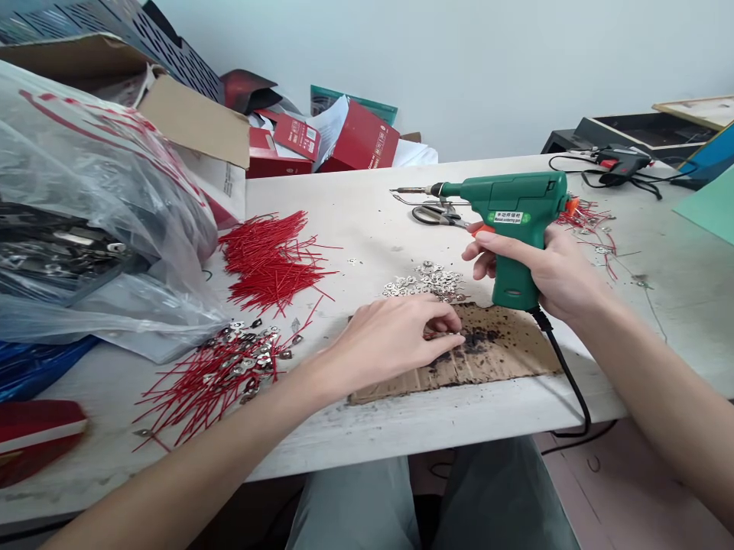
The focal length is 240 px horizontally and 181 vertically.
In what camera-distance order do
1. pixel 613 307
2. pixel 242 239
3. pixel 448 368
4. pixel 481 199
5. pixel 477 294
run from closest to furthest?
1. pixel 613 307
2. pixel 481 199
3. pixel 448 368
4. pixel 477 294
5. pixel 242 239

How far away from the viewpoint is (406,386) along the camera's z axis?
227 millimetres

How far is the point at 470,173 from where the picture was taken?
45.5cm

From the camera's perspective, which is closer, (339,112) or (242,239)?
(242,239)

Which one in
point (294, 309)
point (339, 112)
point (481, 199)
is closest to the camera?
point (481, 199)

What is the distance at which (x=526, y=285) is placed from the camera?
196mm

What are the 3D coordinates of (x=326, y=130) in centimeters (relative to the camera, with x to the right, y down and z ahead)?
(-14.4, -73.3, 97.6)

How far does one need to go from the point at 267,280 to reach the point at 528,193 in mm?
316

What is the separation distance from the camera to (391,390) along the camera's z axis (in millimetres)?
228

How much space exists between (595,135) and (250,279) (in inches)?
43.94

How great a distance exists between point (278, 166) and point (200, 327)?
82.8 centimetres

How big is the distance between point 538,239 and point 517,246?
0.030m

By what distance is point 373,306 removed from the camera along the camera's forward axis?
0.228 metres

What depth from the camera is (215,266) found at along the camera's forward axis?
0.385 meters

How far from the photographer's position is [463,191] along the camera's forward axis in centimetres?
22.1

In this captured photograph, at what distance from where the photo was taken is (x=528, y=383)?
0.212m

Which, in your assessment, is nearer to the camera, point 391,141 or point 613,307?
point 613,307

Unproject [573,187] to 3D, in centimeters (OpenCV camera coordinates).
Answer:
(38.5, -22.0, 40.0)

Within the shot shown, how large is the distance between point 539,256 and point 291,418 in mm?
231

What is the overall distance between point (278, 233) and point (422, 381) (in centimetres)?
33.7

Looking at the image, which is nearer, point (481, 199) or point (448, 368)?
point (481, 199)

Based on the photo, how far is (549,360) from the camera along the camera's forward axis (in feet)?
0.712

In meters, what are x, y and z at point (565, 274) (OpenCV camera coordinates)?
(0.144, -0.001, 0.157)
